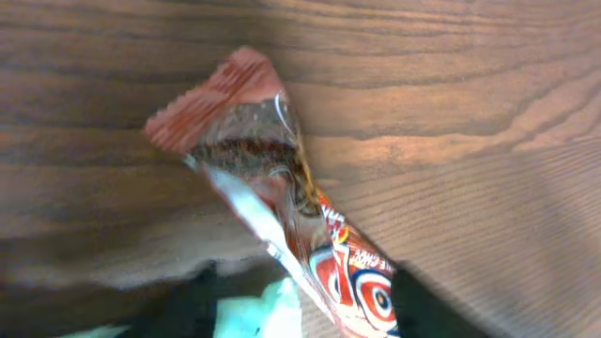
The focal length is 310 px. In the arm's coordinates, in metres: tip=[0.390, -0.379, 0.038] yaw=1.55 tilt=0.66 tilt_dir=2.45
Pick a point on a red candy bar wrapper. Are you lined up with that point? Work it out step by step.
Red candy bar wrapper: pixel (228, 126)
Going straight down, the gripper lands at: (259, 251)
Offset right in the picture ~ -0.019 m
Offset up in the picture ~ 0.049 m
Picture right, in the arm's axes = (cos(yaw), sin(yaw)) = (cos(1.55), sin(1.55)) = (0.021, 1.000)
Picture up, in the arm's axes = (-sin(yaw), cos(yaw)) = (-1.000, 0.021)
Move = offset right * picture right + offset up * picture up = -0.019 * (0.021, 1.000) + 0.049 * (-1.000, 0.021) = (-0.049, -0.018) m
Target = tip + move = (0.390, -0.379) + (-0.049, -0.018) = (0.341, -0.397) m
Distance to move = sqrt((-0.049)**2 + (-0.018)**2) = 0.052 m
Lined up (within 0.02 m)? 0.052 >= 0.02, so no
